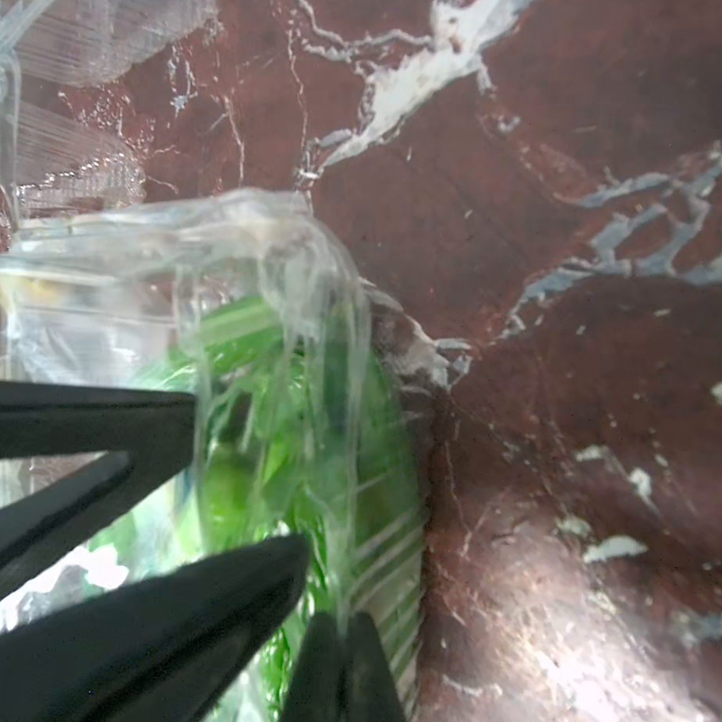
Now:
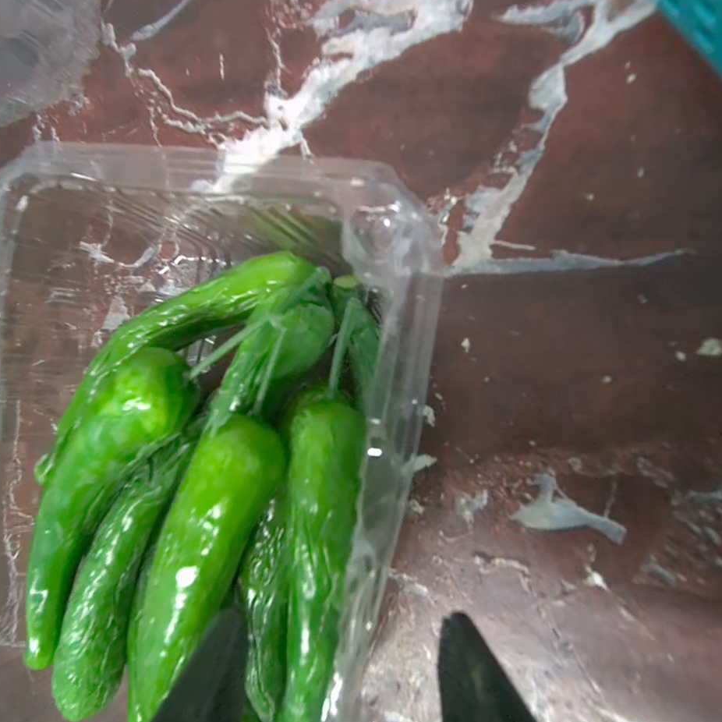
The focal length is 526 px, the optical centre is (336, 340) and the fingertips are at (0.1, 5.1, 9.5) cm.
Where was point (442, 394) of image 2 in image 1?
[668, 458]
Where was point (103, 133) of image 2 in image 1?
[237, 66]
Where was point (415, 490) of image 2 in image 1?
[609, 581]
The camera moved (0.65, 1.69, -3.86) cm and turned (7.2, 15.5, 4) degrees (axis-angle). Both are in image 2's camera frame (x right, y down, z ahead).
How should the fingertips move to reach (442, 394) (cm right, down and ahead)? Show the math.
Same point in image 1: (668, 458)
Lens distortion: small
Corrected for the turn = (668, 458) rotated by (-7.2, -15.5, -4) degrees = (510, 494)
Disparity in y = 494 - 394 = 100 px
Pixels from centre = 494 - 340 = 154 px
Depth = (focal length * move down - pixels from centre * move ahead) / disparity = (526 * 1.69 - 154 * (-3.86)) / 100 = (888.94 - (-594.44)) / 100 = 1483.38 / 100 = 14.8 cm
Right of the camera = (x - centre x) * depth / focal length = (442 - 336) * 14.8 / 526 = 3.0 cm
Down from the camera = (y - centre y) * depth / focal length = (394 - 340) * 14.8 / 526 = 1.5 cm
From the fingertips = (right, down, depth) - fingertips = (3.0, 1.5, 14.8) - (0.1, 5.1, 9.5) = (2.9, -3.6, 5.3) cm
Between the fingers? no
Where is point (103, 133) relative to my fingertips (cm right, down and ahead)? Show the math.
Same point in image 1: (237, 66)
Lens distortion: small
Corrected for the turn = (237, 66) rotated by (-7.2, -15.5, -4) degrees = (70, 137)
Disparity in x = 70 - 103 = -33 px
Pixels from centre = 70 - 336 = -266 px
Depth = (focal length * move right - pixels from centre * move ahead) / disparity = (526 * 0.65 - (-266) * (-3.86)) / (-33) = (341.9 - 1026.76) / (-33) = -684.86 / (-33) = 20.8 cm
Right of the camera ≈ -9.2 cm
Down from the camera ≈ -7.6 cm
From the fingertips = (right, down, depth) - fingertips = (-9.2, -7.6, 20.8) - (0.1, 5.1, 9.5) = (-9.3, -12.7, 11.3) cm
Between the fingers? no
